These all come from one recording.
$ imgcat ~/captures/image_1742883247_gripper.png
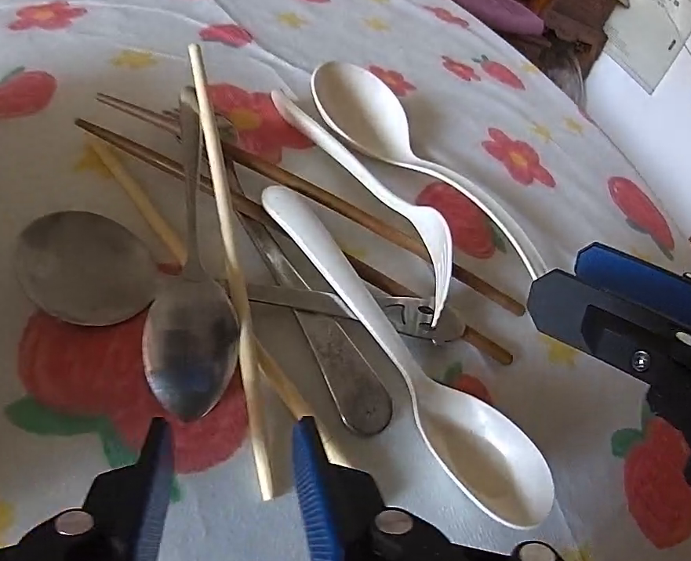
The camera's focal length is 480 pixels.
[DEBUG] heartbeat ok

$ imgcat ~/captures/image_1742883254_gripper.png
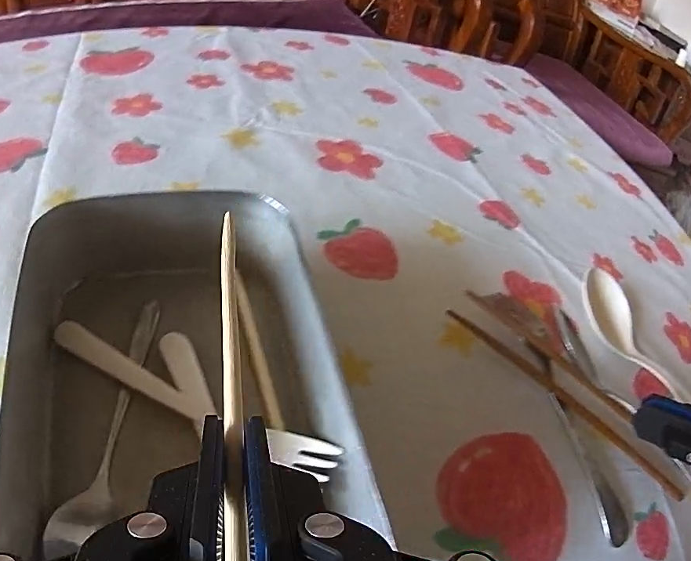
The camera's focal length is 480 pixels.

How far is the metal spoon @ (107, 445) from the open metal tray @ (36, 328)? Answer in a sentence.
The distance of the metal spoon @ (107, 445) from the open metal tray @ (36, 328) is about 60 millimeters.
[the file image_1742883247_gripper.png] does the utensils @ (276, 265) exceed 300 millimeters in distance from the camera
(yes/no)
no
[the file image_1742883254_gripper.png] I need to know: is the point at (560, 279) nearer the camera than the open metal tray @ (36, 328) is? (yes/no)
no
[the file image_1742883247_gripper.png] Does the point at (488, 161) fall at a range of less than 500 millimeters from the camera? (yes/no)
yes
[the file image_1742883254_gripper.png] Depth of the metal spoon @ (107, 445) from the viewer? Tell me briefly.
The metal spoon @ (107, 445) sits 176 millimeters from the camera.
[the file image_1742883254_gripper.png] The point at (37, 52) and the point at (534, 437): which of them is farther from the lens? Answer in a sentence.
Of the point at (37, 52) and the point at (534, 437), the camera is farther from the point at (37, 52).
